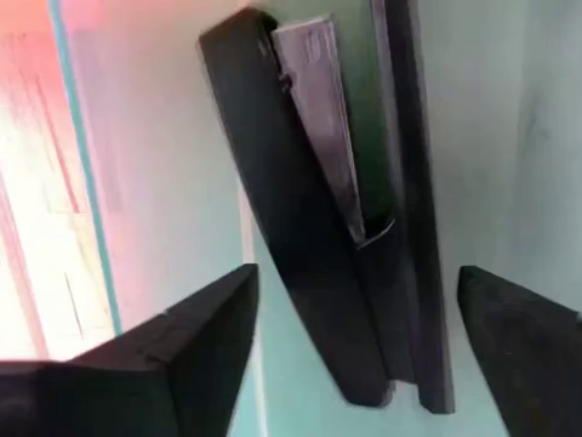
Given the wrist camera frame, should the end effector be moved up or down to point directly at the black stapler @ (325,206)? Reply in plain English.
In image space, the end effector points at the black stapler @ (325,206) after moving up.
lateral delta fingertips to the black stapler @ (325,206)
A rough figure will do. Reply in plain English.
The lateral move that lines the hand up with the black stapler @ (325,206) is 1 centimeter left.
What's the range from the camera to the black stapler @ (325,206)? A rough figure will do. Reply in plain English.
The camera is separated from the black stapler @ (325,206) by 10 centimeters.
